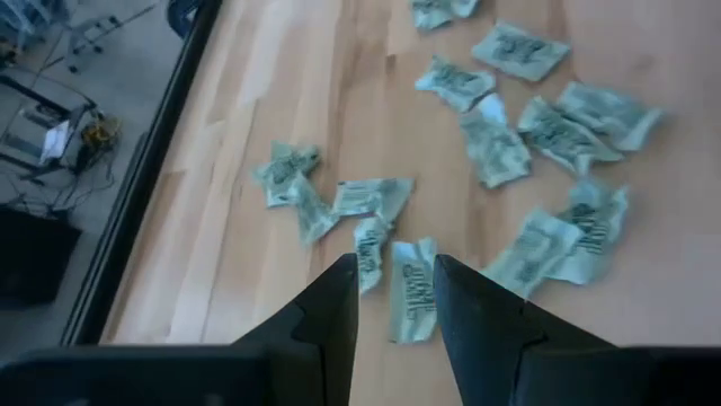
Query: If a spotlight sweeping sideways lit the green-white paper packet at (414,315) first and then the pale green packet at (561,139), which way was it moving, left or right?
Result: right
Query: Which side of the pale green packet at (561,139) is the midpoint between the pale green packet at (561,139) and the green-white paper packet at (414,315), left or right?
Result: left
